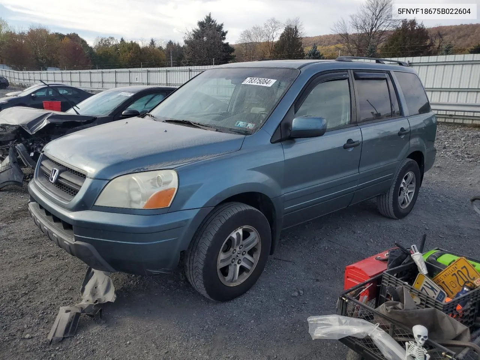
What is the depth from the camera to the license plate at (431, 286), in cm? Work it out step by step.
Opposite edges: (415, 279), (447, 297)
True size parallel to the image plane ≈ 22.6 cm
Size in pixels = √((447 − 415)² + (297 − 279)²) = 37 px
Focal length ≈ 380 px
Distance = focal length × true size / size in pixels = 380 × 22.6 / 37 = 232.1 cm
